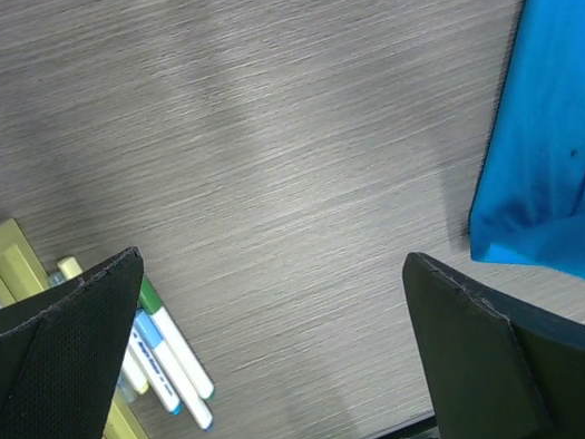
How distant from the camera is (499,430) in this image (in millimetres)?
88

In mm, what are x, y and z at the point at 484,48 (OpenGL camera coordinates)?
(144, 128, -323)

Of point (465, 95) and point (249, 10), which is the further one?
point (465, 95)

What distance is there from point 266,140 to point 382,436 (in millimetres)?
298

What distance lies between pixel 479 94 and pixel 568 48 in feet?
0.249

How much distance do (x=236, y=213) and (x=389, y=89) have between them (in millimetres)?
145

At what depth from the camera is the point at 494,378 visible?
9.0 cm

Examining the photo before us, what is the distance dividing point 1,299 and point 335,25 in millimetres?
289

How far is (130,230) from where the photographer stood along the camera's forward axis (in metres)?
0.315

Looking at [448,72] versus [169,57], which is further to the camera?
[448,72]

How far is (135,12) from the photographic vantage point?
27.4 centimetres

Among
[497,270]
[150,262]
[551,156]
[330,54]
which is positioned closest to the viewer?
[330,54]

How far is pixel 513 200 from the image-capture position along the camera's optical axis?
354 mm

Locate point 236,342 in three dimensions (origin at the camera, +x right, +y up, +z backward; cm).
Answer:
(-4.5, -10.0, -35.8)

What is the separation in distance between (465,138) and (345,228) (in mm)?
117

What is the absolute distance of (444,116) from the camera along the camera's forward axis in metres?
0.333

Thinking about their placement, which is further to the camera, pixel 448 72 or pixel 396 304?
pixel 396 304

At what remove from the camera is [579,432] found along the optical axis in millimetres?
67

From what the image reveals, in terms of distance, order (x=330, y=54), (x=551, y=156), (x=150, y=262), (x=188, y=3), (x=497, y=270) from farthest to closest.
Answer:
1. (x=497, y=270)
2. (x=551, y=156)
3. (x=150, y=262)
4. (x=330, y=54)
5. (x=188, y=3)

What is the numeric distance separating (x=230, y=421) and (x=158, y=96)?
27.4cm

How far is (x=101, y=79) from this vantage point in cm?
28.2

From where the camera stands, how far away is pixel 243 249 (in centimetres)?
33.5

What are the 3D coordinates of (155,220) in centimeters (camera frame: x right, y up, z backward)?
(-9.9, 0.0, -31.6)
